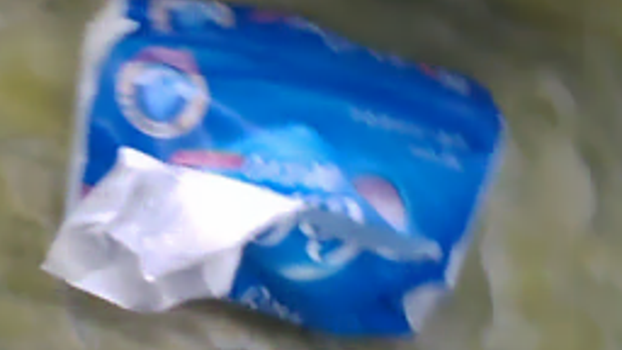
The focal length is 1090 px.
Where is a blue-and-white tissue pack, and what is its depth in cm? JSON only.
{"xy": [285, 154], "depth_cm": 38.1}
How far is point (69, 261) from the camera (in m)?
0.402
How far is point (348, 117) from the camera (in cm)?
37.9
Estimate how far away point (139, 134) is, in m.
0.379
